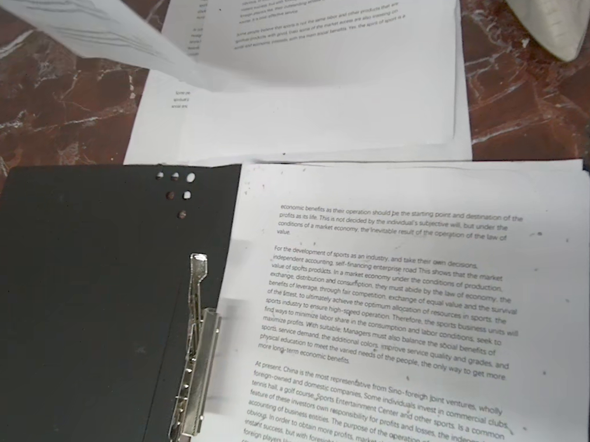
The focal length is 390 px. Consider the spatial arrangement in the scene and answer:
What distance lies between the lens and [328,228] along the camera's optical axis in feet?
0.85

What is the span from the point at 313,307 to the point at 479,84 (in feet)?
0.57

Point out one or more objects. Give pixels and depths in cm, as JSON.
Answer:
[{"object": "folder", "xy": [62, 347], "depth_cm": 30.1}]

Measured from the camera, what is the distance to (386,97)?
0.940 ft

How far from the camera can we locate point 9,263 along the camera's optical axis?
353 mm

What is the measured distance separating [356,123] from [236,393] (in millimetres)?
190

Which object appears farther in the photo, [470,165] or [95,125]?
[95,125]

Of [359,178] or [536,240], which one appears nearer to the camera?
[536,240]

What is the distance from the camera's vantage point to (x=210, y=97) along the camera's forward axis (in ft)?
1.13

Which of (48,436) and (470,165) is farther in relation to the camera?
(48,436)

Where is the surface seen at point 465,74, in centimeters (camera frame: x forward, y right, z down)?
(27.5, 11.3, -9.0)

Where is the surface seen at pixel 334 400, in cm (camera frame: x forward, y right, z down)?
(22.2, 2.3, 9.9)

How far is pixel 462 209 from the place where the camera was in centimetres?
23.6

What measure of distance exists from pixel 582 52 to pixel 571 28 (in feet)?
0.06

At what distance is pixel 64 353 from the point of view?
298 mm

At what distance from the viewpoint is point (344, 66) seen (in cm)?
30.9

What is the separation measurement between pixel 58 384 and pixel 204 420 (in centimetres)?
13.3

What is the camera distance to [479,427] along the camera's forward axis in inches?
7.65
